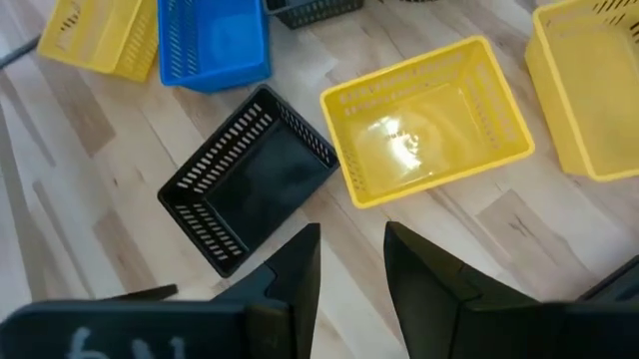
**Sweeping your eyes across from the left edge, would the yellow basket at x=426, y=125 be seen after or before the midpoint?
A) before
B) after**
B

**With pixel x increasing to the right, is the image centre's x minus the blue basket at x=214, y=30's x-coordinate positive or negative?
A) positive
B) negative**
A

